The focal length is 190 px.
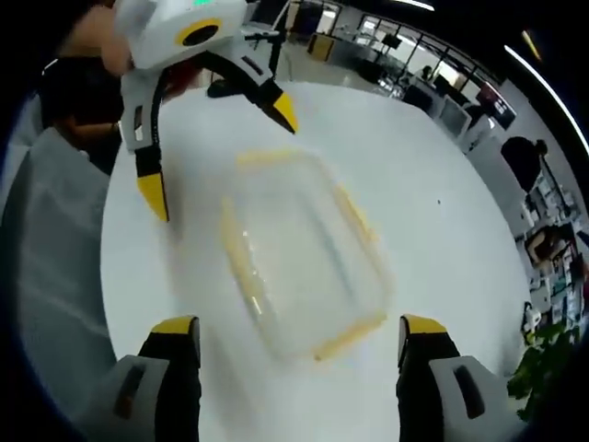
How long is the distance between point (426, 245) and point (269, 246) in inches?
9.81

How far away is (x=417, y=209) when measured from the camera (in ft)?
0.994

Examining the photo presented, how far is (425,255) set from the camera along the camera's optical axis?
25.7cm

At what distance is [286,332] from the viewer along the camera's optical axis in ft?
0.560

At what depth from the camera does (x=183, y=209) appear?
207mm

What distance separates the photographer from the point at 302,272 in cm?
20.5

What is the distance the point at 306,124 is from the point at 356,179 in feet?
0.504

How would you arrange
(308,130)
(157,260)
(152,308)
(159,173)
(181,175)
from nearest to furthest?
(159,173) → (152,308) → (157,260) → (181,175) → (308,130)

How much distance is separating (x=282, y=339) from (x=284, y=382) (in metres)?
0.048

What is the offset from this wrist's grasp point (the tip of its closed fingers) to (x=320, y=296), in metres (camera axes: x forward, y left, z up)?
(0.069, -0.014, -0.020)

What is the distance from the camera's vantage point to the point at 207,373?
13.1cm

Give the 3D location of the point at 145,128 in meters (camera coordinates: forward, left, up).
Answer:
(0.102, 0.116, 0.074)

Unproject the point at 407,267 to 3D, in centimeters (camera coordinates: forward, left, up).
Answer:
(23.8, -15.4, -5.9)

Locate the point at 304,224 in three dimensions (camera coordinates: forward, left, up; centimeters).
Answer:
(23.4, -0.9, 0.2)

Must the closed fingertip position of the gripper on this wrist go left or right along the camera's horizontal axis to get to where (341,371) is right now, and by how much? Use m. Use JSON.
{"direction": "right", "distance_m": 0.036}

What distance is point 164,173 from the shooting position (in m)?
0.225

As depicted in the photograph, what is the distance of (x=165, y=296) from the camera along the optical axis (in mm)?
157

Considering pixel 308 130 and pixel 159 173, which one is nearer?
pixel 159 173

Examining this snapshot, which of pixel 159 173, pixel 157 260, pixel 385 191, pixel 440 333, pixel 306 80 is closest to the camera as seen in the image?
pixel 440 333

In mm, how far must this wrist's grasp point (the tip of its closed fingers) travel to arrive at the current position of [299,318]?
65

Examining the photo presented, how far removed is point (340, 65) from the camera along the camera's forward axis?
332.2 cm

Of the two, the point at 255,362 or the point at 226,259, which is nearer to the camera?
the point at 255,362

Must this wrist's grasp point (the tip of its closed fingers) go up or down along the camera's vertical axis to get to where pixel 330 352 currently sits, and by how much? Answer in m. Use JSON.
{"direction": "down", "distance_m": 0.075}

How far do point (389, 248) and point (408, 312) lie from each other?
0.306 feet

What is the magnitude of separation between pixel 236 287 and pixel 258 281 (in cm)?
2.4

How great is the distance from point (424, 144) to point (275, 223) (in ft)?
1.818
